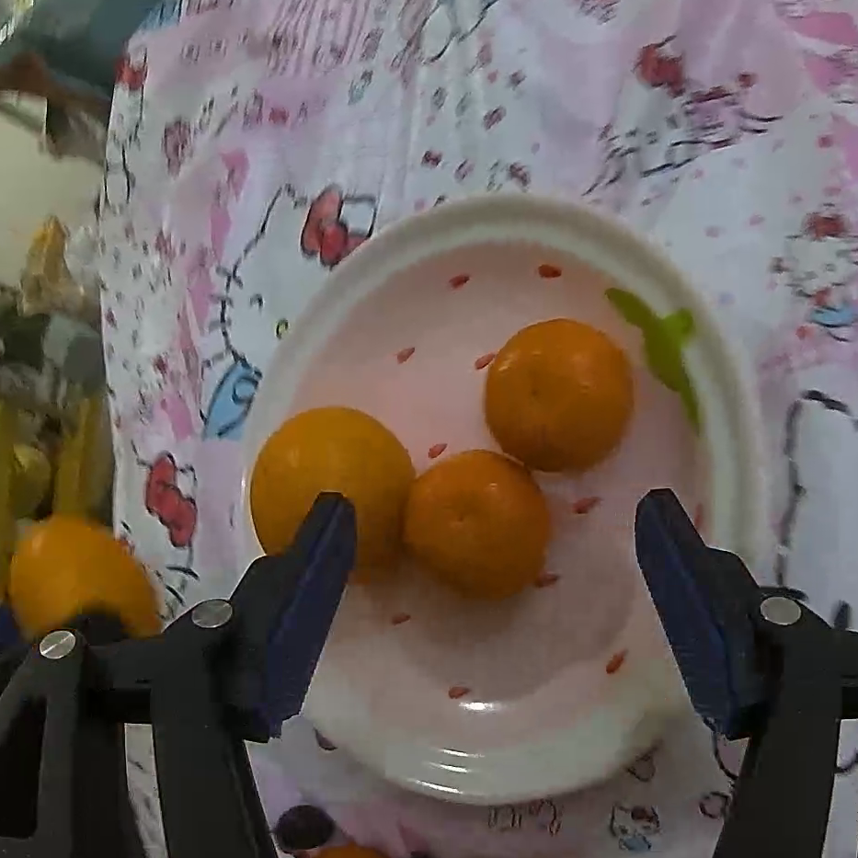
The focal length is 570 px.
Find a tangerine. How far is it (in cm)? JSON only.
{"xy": [561, 391], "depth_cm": 14.9}
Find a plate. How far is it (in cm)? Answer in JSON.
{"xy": [535, 694], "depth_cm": 15.1}
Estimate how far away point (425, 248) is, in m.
0.20
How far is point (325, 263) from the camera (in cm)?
25.2
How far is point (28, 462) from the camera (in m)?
1.29
